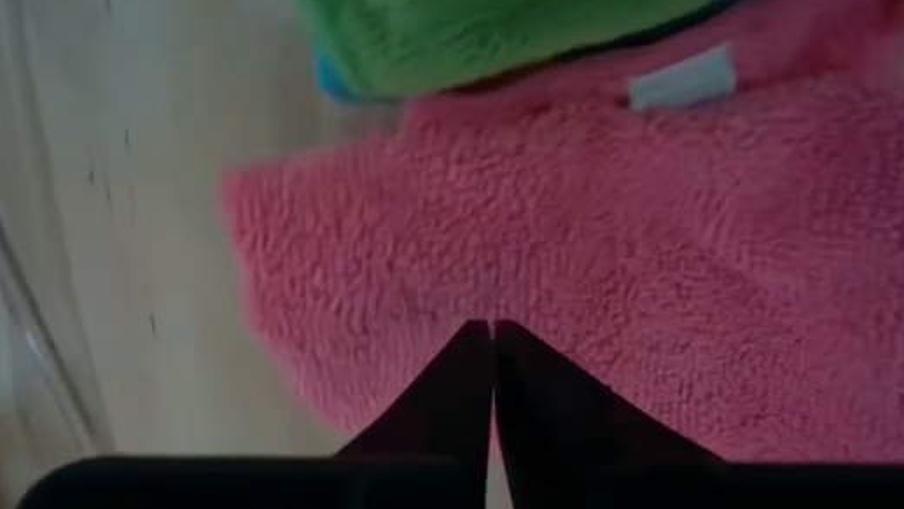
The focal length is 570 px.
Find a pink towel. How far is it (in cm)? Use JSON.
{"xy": [744, 242], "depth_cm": 11.9}
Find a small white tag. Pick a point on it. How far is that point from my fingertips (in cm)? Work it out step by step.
Where the fingertips would meet: pixel (502, 352), depth ≈ 11.0 cm
Small white tag: pixel (696, 81), depth ≈ 11.5 cm
Forward = object depth − fingertip depth = 11.5 − 11.0 = 0.5 cm
Right of the fingertips ≈ 4.0 cm
Down from the fingertips ≈ -5.4 cm
Distance = √(forward² + right² + down²) = √(0.5² + 4.0² + (-5.4)²) = 6.7 cm
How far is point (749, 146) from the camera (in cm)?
11.4
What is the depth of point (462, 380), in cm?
7.7
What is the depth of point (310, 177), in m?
0.12
